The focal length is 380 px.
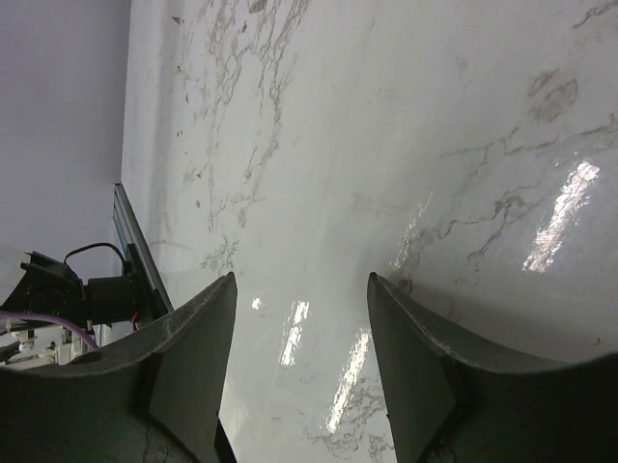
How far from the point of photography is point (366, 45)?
0.155 metres

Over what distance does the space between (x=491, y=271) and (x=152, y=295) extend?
451mm

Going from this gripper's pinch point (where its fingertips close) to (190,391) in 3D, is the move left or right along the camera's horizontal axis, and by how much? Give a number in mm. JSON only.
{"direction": "left", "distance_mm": 27}

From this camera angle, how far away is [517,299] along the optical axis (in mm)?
107

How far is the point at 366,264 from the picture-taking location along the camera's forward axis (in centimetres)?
15.8

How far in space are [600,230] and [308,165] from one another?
0.128 metres

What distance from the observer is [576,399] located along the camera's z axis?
0.041m

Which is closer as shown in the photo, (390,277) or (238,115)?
(390,277)

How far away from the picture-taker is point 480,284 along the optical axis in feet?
0.381

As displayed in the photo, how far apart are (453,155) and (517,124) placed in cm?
2.2

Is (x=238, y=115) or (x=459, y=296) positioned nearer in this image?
(x=459, y=296)

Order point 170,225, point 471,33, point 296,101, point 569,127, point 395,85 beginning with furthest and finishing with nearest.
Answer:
1. point 170,225
2. point 296,101
3. point 395,85
4. point 471,33
5. point 569,127

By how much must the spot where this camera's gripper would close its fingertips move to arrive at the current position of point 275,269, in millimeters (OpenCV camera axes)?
(-17, 1, 73)

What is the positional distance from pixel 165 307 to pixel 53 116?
434 mm

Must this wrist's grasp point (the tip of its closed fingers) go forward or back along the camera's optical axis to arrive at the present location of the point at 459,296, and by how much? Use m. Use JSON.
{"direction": "back", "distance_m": 0.027}

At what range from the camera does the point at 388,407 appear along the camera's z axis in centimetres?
11.9

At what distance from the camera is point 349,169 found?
0.544ft

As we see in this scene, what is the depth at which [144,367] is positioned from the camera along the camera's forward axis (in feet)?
0.221

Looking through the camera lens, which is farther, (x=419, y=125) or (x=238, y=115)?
(x=238, y=115)

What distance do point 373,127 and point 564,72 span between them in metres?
0.070

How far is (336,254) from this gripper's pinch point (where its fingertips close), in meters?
0.032

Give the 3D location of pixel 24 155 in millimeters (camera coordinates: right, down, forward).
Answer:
(-485, -132, 640)

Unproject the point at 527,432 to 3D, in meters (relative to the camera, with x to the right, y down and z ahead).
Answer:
(0.029, 0.027, 0.050)

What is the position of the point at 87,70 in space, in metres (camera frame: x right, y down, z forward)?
(-0.371, -0.273, 0.629)

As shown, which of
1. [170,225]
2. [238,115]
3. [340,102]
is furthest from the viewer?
[170,225]

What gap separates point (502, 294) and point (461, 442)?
5.6cm

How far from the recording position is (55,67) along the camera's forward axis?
0.606 metres
